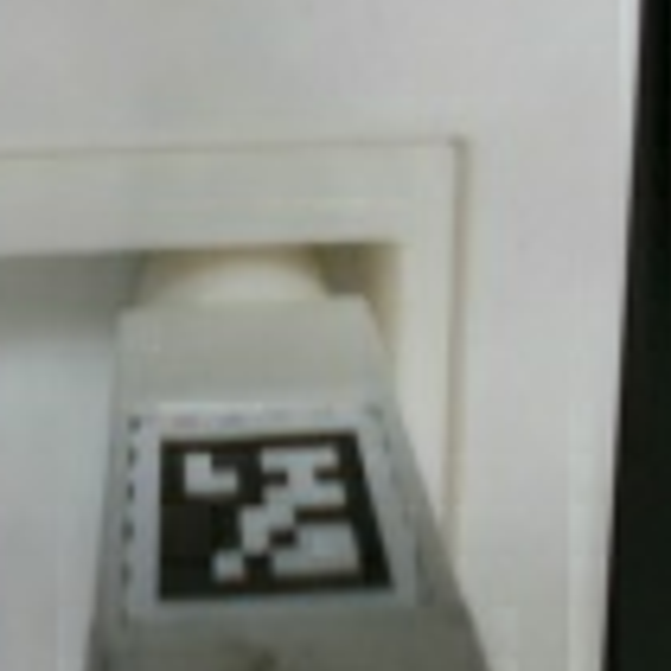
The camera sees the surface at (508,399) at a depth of 13.1 cm.
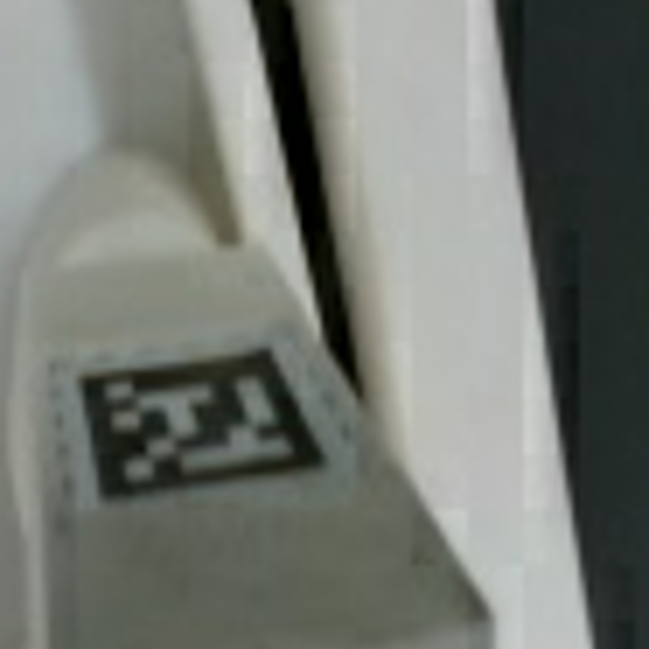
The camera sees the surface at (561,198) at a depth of 18.3 cm.
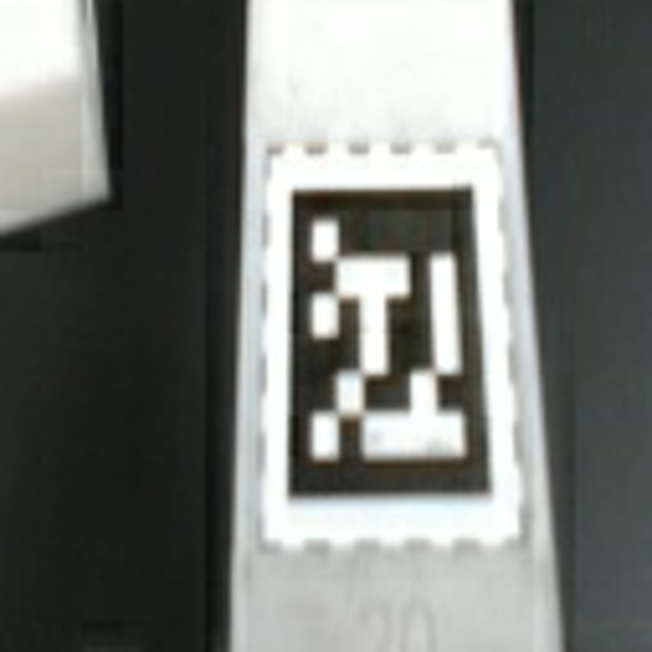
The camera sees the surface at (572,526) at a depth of 18.1 cm.
